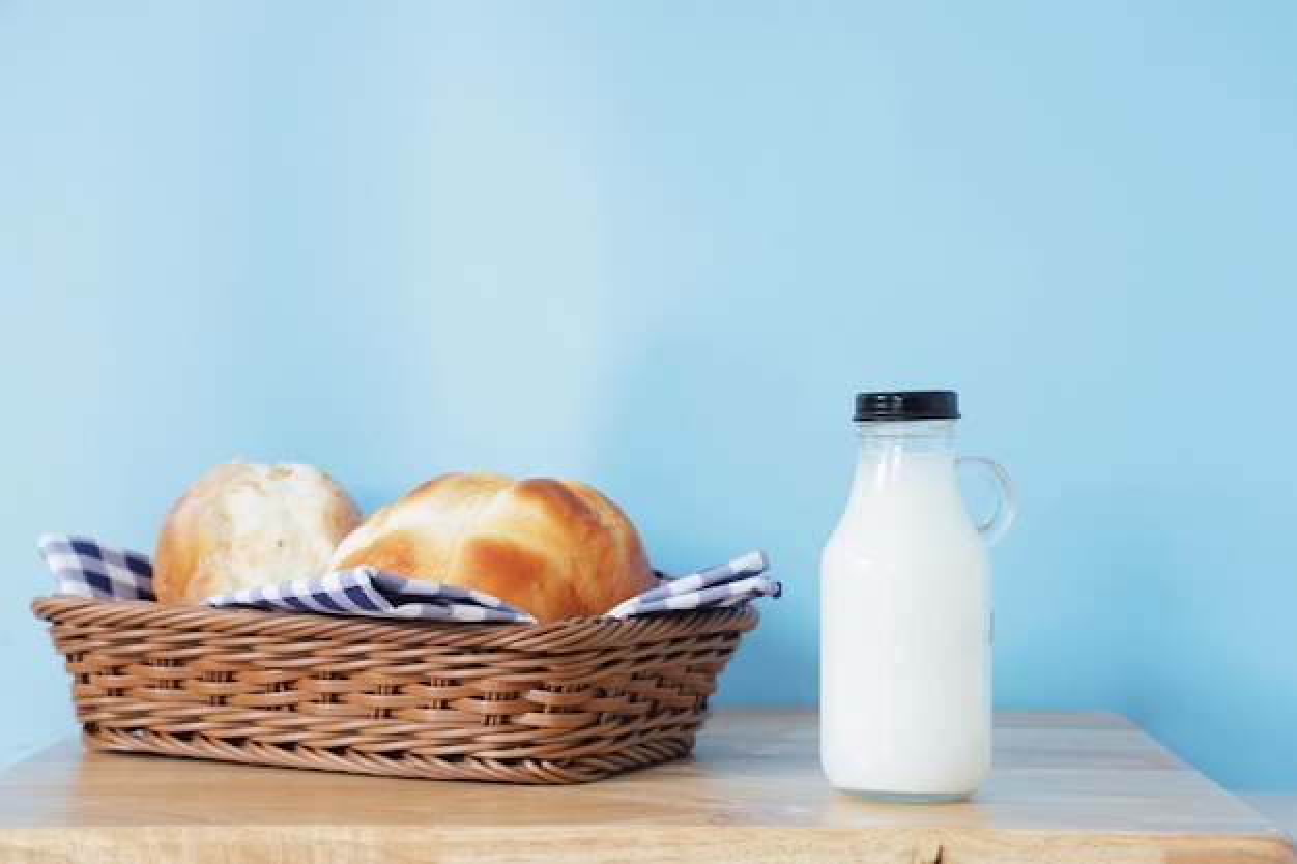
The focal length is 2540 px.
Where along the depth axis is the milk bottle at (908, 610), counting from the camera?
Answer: 100.9 cm.
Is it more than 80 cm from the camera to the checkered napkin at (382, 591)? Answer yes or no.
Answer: Yes.
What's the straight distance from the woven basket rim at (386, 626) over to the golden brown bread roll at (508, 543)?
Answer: 6.9 cm.
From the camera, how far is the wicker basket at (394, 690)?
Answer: 106.6 cm.
